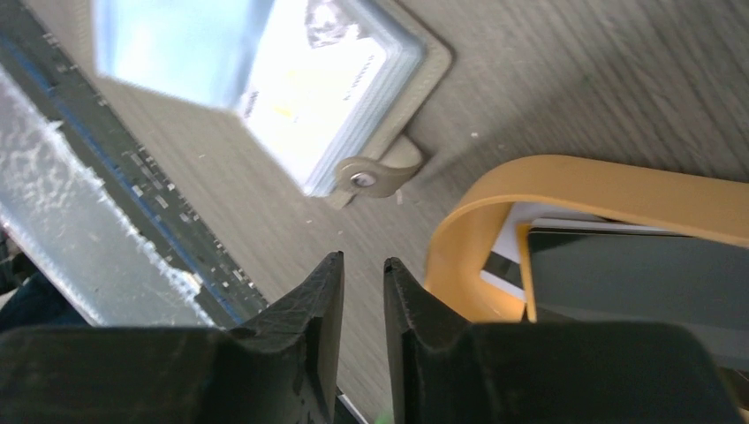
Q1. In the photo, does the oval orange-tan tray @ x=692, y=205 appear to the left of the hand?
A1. No.

